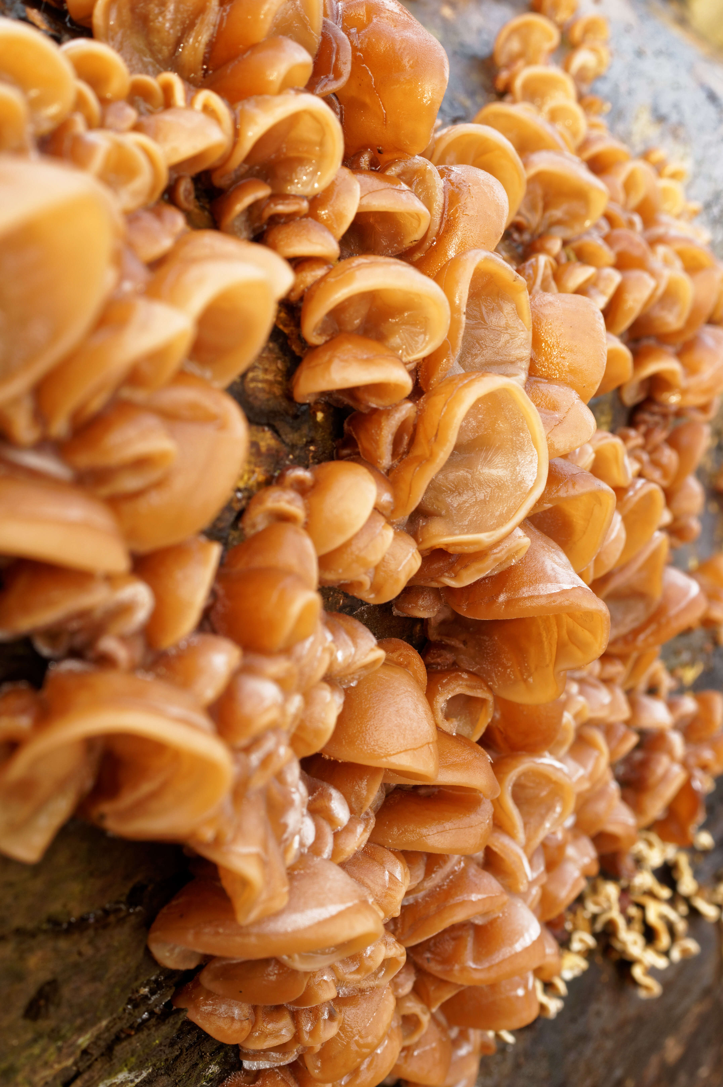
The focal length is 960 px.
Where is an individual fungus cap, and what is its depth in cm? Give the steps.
Location: (283, 933)
Edge pixels: (151, 928), (377, 913)
Apparent size = √((377 − 151)² + (928 − 913)²) = 226 px
True size ≈ 4.2 cm
Depth = focal length × true size / apparent size = 960 × 4.2 / 226 = 17.8 cm
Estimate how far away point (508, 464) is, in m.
0.202
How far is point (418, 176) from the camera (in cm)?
20.7
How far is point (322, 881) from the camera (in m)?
0.182
